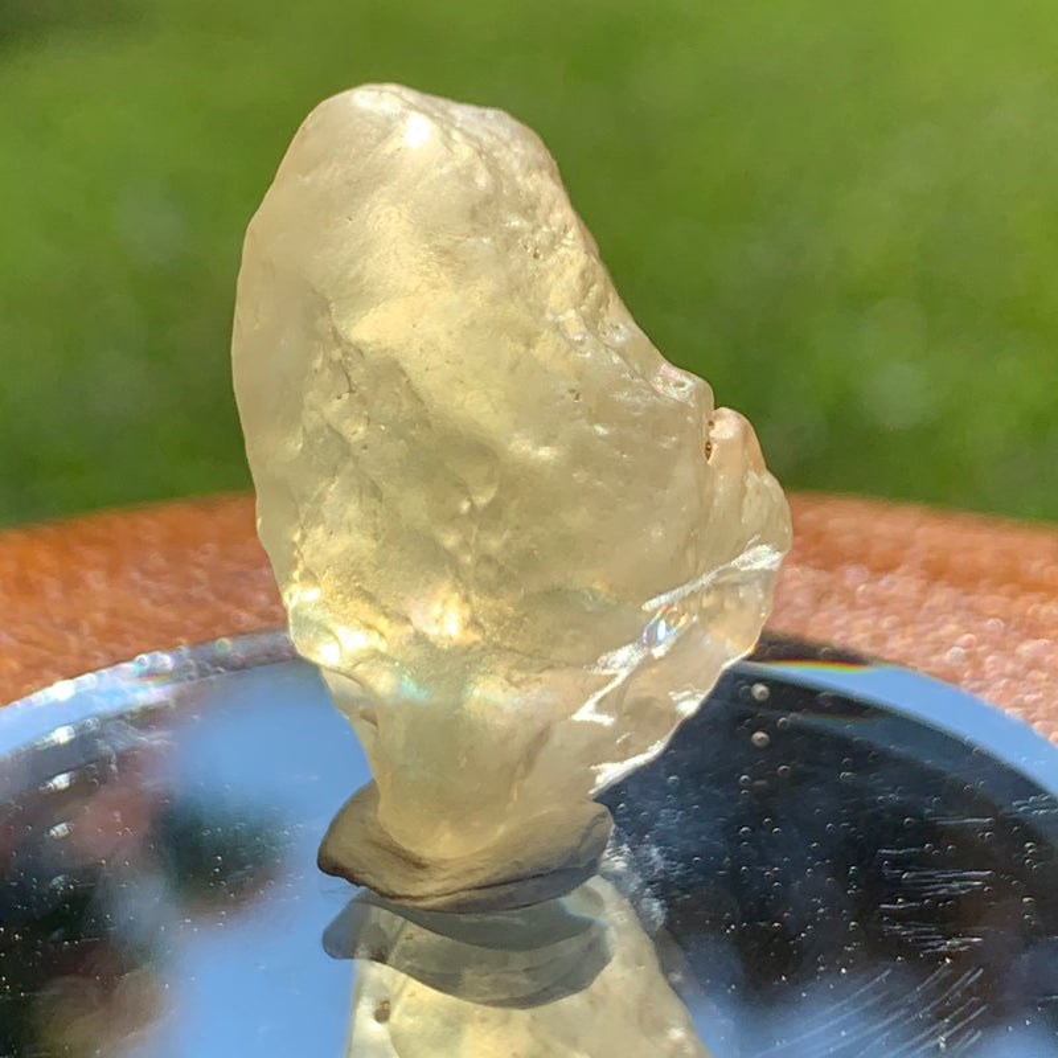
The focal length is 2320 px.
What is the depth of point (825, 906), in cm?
9.0
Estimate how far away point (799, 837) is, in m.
0.095
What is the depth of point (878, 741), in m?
0.102
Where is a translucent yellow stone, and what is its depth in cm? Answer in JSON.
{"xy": [484, 476], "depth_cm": 8.3}
